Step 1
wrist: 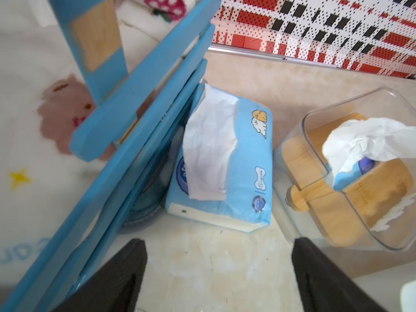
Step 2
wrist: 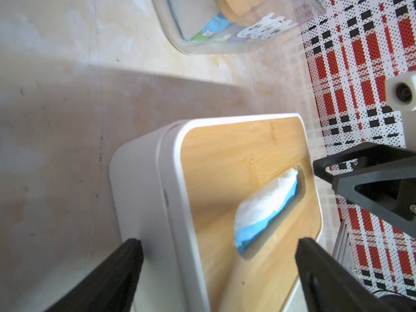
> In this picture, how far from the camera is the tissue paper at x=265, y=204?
Approximately 132 mm.
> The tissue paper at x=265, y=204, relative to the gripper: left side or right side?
Right.
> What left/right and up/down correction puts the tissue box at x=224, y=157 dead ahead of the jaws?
4 mm to the right, 36 mm up.
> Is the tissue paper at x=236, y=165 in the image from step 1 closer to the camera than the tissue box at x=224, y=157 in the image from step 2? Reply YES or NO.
NO.
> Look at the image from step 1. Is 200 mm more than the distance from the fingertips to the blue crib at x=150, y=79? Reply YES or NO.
YES.
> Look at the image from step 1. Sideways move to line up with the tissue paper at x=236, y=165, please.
18 mm to the right.
